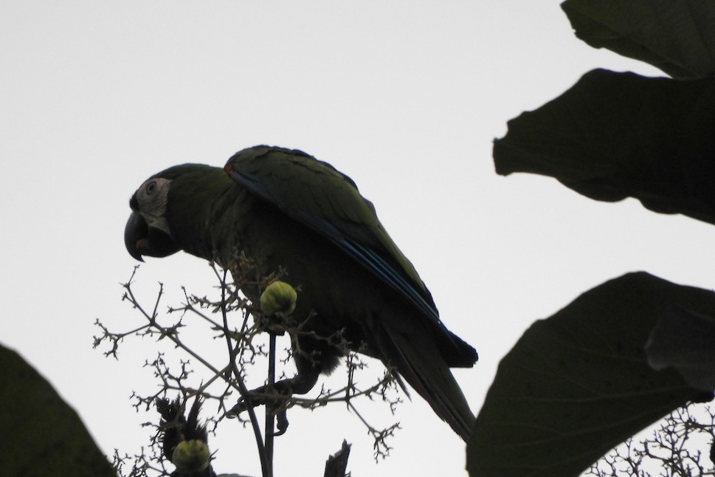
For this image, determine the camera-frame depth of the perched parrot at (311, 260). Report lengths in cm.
101.4

